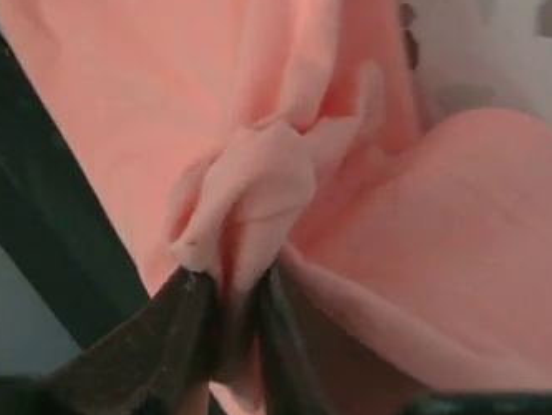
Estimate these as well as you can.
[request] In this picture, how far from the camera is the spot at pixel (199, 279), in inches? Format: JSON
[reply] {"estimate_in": 4.8}
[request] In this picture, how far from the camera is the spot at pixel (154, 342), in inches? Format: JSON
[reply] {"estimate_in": 3.6}
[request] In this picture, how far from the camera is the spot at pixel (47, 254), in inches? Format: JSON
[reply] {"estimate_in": 14.7}
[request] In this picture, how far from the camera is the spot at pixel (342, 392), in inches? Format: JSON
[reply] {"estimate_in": 2.9}
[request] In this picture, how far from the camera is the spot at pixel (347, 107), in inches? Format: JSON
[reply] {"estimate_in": 6.9}
